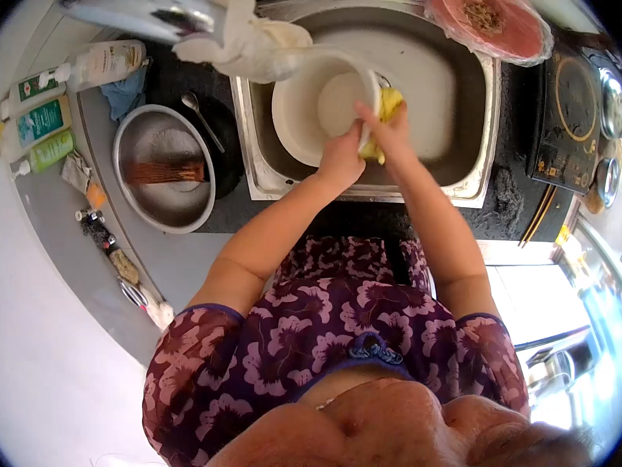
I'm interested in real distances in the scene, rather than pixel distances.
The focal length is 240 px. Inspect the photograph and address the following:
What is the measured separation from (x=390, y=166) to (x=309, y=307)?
234 mm

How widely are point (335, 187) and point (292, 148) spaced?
152 millimetres

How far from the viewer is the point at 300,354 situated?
0.20 metres

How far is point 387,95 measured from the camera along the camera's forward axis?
1.148 ft

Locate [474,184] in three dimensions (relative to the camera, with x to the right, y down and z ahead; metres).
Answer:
(0.343, -0.104, 0.410)

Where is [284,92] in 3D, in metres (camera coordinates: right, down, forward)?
(-0.052, -0.289, 0.430)

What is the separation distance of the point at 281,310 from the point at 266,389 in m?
0.09

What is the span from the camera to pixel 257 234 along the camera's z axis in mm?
356

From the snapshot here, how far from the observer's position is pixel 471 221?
46.3 cm

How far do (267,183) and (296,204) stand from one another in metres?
0.15

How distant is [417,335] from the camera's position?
20.5 centimetres

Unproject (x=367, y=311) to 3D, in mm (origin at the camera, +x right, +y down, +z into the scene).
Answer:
(63, 86, 250)

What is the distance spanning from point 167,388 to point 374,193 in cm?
45.3

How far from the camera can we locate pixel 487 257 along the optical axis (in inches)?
50.74

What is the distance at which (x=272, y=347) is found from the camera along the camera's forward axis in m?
0.20

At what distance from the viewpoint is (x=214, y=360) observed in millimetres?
173

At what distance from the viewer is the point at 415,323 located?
0.716 ft
